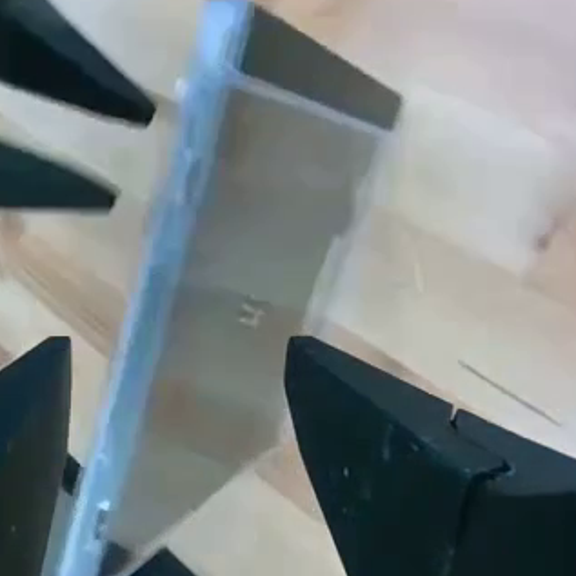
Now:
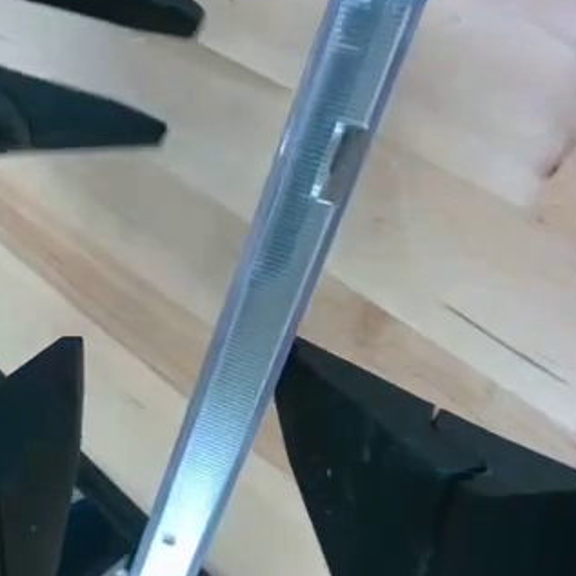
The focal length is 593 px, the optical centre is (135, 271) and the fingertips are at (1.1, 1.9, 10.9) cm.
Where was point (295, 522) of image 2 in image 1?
[318, 554]
